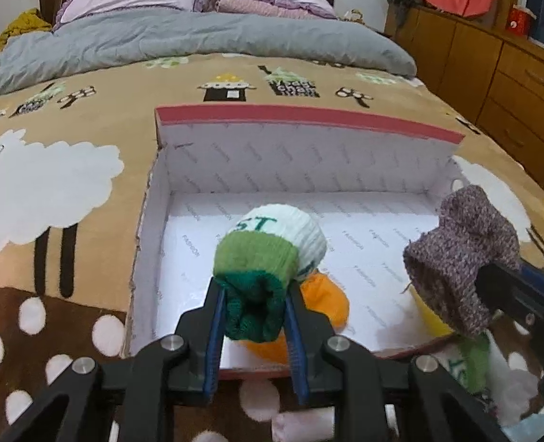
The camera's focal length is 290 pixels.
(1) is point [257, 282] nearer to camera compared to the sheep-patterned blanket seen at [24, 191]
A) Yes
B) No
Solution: A)
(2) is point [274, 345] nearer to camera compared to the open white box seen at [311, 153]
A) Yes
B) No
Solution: A)
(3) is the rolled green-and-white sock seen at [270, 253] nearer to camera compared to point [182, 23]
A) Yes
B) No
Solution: A)
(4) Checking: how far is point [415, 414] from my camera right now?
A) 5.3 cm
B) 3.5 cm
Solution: A)
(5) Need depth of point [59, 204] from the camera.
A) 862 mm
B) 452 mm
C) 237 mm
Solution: C)
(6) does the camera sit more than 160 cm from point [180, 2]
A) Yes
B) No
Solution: B)
